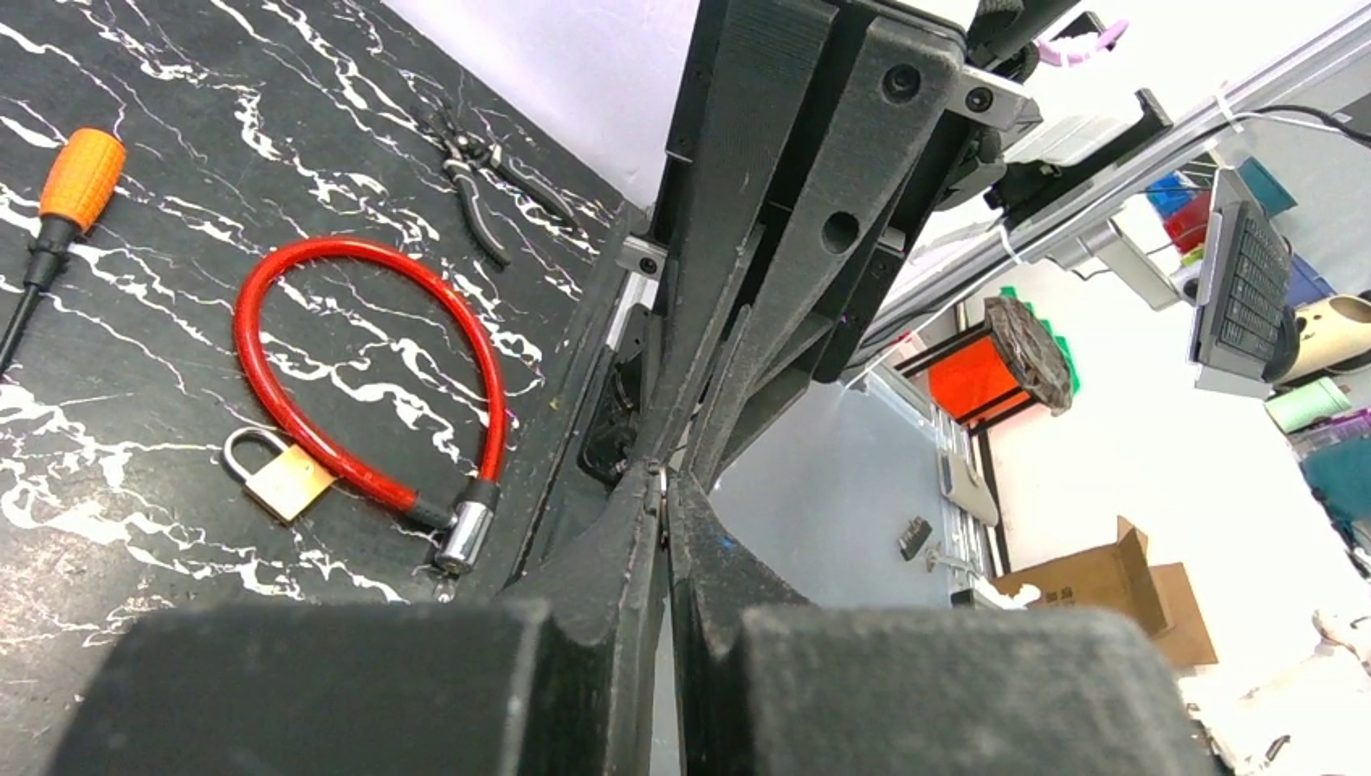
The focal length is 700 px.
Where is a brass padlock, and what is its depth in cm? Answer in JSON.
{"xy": [293, 480], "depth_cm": 39.4}
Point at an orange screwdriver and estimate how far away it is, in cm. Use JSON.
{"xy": [78, 189], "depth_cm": 37.8}
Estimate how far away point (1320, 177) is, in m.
2.645
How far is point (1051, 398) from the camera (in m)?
1.769
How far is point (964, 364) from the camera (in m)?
1.864
